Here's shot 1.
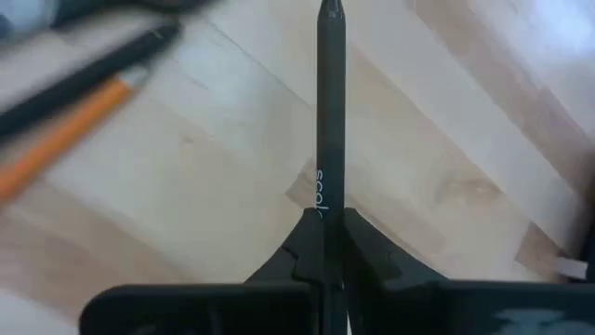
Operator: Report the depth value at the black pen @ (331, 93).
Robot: 9.4 cm
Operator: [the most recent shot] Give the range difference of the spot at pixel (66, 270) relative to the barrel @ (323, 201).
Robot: 2.3 cm
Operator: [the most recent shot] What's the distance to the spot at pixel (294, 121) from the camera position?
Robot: 15.1 cm
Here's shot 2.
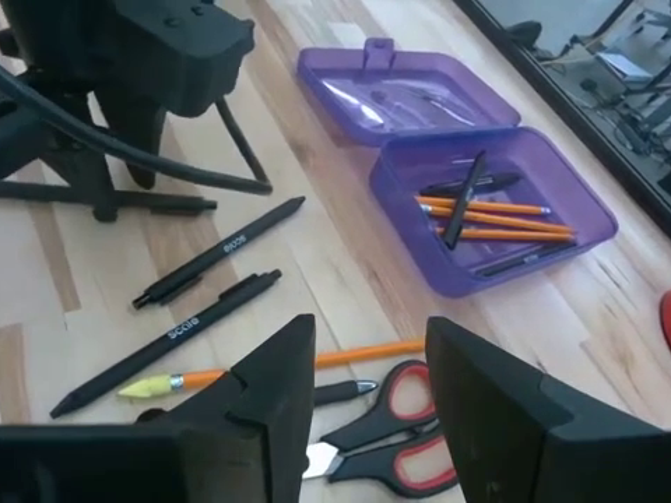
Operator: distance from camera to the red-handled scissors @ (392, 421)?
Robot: 26.3 cm
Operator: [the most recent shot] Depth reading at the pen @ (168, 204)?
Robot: 30.0 cm
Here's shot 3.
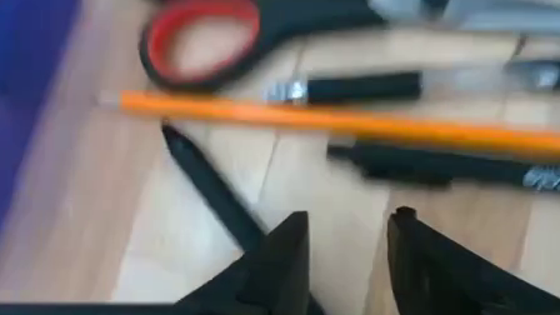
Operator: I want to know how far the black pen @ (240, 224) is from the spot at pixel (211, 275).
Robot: 2.1 cm
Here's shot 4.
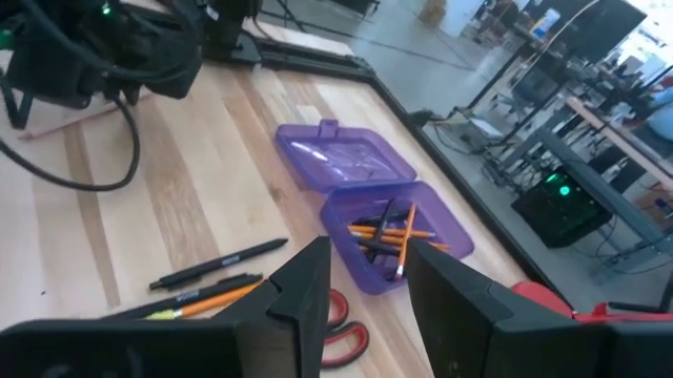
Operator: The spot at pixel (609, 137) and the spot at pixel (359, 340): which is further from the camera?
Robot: The spot at pixel (609, 137)
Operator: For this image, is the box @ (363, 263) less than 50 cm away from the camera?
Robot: Yes
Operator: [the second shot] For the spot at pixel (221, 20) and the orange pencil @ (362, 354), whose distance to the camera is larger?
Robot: The orange pencil @ (362, 354)
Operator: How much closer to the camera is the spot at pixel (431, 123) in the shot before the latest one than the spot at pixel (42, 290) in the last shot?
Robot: 11.8 cm
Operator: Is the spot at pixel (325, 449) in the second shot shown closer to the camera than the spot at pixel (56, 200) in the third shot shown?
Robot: No
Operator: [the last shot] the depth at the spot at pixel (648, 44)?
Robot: 293.3 cm
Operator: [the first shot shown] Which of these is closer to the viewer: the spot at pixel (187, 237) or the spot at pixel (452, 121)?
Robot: The spot at pixel (187, 237)
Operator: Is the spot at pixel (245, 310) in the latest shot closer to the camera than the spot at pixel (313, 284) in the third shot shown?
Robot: Yes
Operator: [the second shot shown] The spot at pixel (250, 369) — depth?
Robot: 7.5 cm
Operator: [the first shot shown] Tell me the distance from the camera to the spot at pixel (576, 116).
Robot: 22.8 cm
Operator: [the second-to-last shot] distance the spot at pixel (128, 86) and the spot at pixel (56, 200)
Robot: 5.0 cm
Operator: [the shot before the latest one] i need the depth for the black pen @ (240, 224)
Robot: 13.9 cm
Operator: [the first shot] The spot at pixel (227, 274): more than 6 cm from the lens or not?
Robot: Yes
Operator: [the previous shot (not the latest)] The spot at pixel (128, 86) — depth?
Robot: 16.0 cm
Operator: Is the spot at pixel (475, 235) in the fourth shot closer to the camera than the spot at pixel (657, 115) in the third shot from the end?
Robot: Yes
